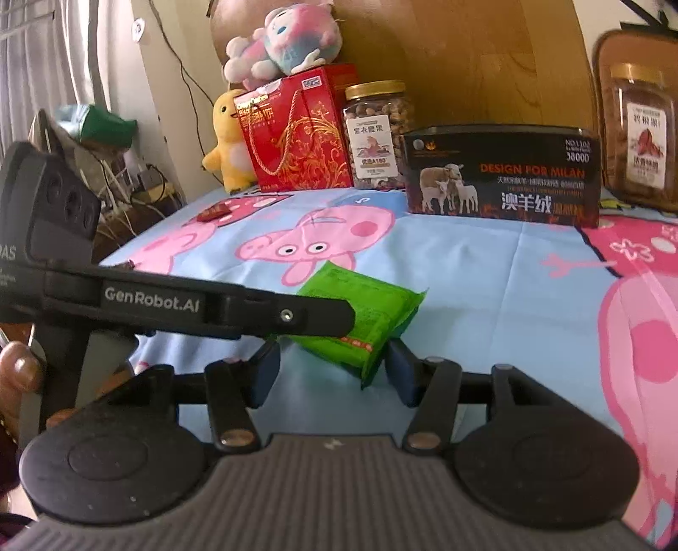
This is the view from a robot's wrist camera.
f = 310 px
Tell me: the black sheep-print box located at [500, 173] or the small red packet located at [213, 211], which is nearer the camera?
black sheep-print box
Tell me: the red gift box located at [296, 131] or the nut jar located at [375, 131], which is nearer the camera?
nut jar
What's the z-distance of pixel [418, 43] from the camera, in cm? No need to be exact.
40
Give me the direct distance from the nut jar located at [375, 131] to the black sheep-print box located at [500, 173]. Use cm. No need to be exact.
20
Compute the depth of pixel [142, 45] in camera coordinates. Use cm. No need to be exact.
56
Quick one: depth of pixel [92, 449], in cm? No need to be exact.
4
